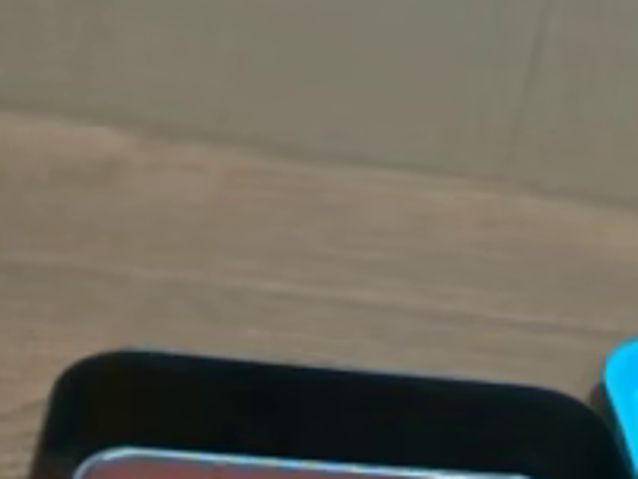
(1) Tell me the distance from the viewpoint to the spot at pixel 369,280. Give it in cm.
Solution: ~50.3 cm
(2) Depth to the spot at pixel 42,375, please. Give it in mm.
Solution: ~400 mm
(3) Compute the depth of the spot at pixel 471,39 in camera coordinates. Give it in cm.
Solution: ~59.9 cm
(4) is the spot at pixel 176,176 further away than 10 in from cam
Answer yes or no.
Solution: Yes
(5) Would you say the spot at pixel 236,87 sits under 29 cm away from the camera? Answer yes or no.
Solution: No
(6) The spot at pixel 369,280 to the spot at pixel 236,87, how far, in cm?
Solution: ~16.9 cm
